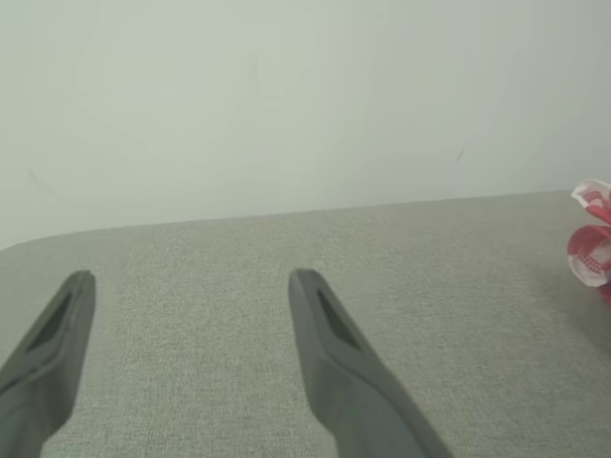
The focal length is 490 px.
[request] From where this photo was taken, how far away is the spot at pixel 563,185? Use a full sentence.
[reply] Along the camera's viewing axis, the spot at pixel 563,185 is 30.2 in out.
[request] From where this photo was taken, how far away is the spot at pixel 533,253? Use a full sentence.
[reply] Along the camera's viewing axis, the spot at pixel 533,253 is 16.7 in out.
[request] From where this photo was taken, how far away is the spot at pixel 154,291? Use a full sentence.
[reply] Along the camera's viewing axis, the spot at pixel 154,291 is 15.1 in out.
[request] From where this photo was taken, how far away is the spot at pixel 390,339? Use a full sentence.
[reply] Along the camera's viewing axis, the spot at pixel 390,339 is 12.8 in out.
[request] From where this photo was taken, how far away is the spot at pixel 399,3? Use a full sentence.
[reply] Along the camera's viewing axis, the spot at pixel 399,3 is 25.4 in out.
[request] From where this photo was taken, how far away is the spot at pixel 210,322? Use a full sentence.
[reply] Along the camera's viewing axis, the spot at pixel 210,322 is 13.5 in out.
